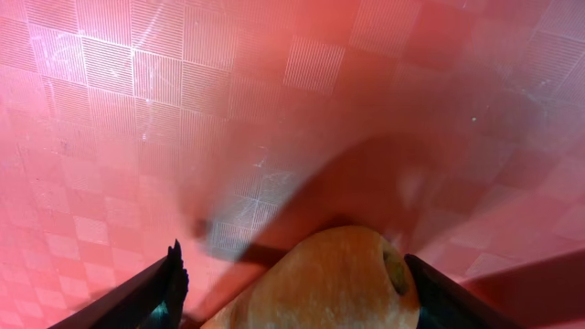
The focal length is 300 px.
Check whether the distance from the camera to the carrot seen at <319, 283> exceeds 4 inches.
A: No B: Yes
A
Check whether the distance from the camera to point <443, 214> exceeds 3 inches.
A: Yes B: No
A
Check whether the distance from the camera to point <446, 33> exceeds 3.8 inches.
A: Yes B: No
B
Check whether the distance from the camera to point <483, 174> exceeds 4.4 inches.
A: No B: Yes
A
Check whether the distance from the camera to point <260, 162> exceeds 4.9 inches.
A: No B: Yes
A
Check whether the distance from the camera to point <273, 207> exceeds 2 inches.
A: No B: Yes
B
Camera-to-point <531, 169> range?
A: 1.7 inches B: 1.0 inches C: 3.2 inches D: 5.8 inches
C
